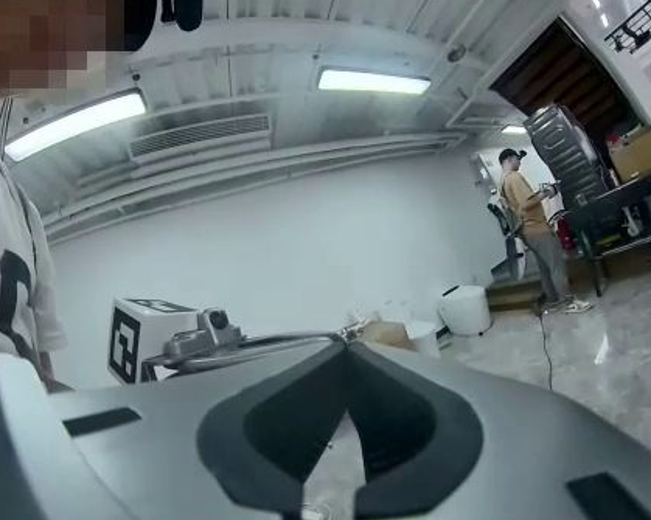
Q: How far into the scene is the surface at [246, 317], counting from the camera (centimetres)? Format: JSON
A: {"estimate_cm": 230}
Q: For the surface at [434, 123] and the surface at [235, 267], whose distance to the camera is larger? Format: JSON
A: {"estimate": "surface at [434, 123]"}
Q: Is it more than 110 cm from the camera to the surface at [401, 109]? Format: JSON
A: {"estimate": true}
